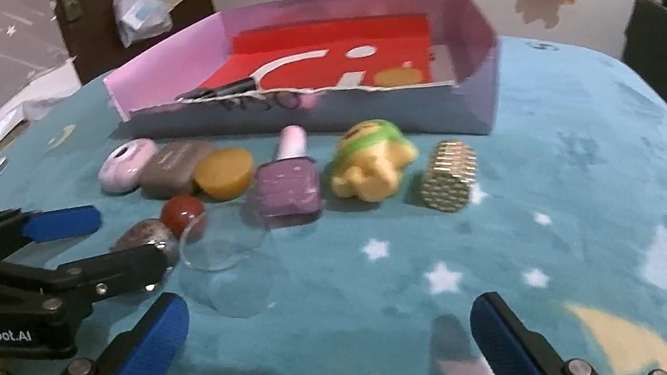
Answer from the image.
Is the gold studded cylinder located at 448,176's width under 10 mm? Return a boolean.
false
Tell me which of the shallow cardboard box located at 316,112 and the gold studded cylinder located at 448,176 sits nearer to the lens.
That's the gold studded cylinder.
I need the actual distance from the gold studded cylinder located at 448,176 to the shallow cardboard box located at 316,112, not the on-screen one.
About 104 mm, straight-line.
